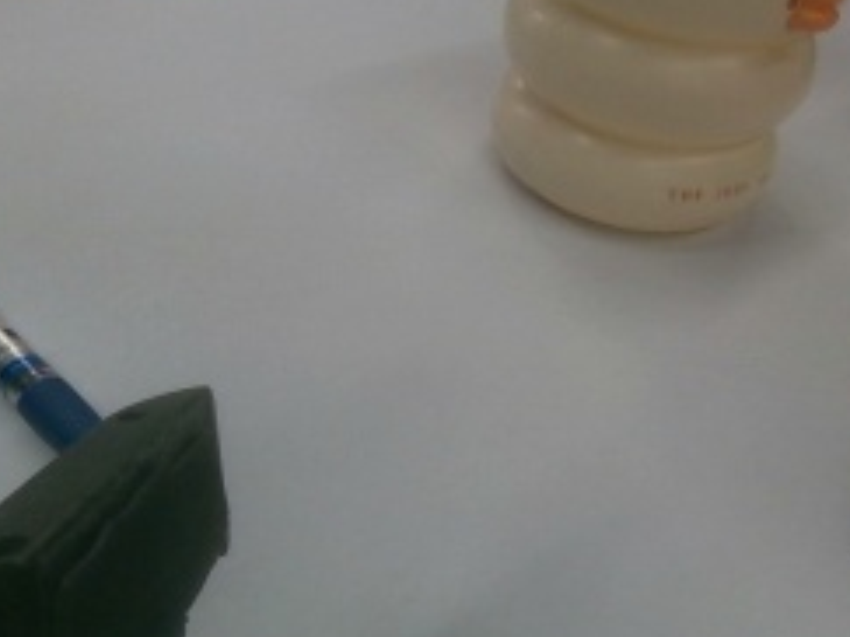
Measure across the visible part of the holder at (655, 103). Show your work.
Real size: about 9.7 cm
Edges: (498, 94), (802, 94)
Size in pixels = 802 - 498 = 304 px
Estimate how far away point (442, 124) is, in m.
0.298
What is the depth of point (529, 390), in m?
0.202
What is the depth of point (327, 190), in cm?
25.7
